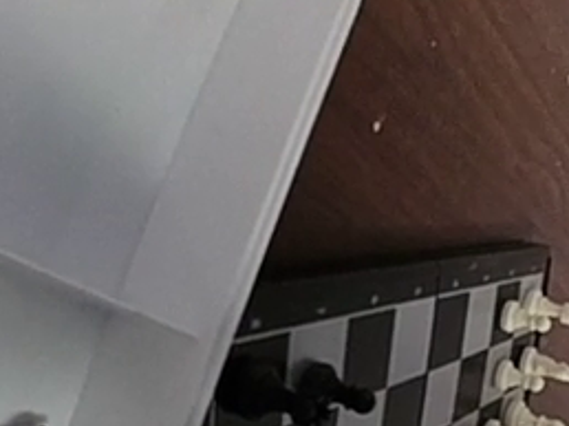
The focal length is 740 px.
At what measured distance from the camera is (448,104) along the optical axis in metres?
0.32

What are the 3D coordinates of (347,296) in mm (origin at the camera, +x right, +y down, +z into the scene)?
(21, 28, 246)

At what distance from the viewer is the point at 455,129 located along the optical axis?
12.81 inches

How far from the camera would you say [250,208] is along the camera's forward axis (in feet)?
0.57

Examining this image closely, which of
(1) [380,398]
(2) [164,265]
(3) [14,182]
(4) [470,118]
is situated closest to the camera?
(3) [14,182]

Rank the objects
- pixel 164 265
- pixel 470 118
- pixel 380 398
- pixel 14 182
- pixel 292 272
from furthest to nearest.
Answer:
pixel 470 118 → pixel 380 398 → pixel 292 272 → pixel 164 265 → pixel 14 182

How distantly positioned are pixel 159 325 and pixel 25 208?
42 millimetres

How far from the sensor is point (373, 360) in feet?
0.87

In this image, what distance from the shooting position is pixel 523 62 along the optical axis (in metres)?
0.38

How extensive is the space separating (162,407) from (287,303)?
0.218 ft

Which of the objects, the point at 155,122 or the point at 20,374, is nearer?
the point at 20,374

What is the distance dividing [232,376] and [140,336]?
38 millimetres

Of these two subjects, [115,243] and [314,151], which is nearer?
[115,243]

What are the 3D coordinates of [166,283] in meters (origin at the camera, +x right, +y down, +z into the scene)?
(-0.029, 0.017, 0.178)

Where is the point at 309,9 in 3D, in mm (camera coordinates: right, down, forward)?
(7, -53, 190)

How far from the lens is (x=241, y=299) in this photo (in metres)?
0.17

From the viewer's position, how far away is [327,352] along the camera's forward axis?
242 mm

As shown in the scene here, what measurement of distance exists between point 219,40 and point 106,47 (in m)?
0.04

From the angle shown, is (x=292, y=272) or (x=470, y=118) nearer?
(x=292, y=272)

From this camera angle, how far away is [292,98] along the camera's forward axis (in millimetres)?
180

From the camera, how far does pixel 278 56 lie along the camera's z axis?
18.8cm

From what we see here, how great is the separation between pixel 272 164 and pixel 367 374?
0.12 m

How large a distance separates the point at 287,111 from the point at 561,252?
0.34 metres
